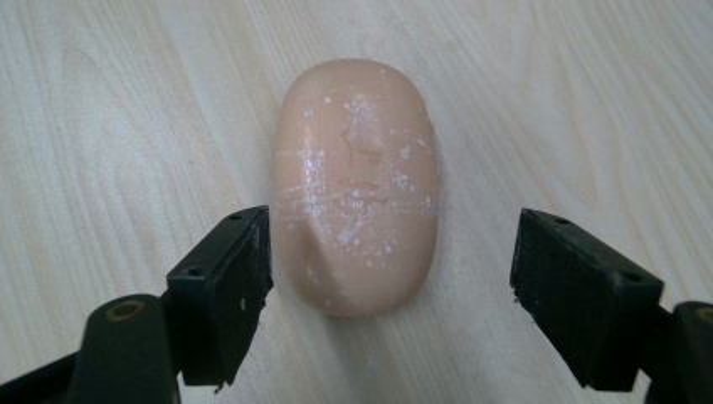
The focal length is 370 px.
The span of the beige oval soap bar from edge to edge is 2.2 inches.
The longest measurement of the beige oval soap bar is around 3.5 inches.
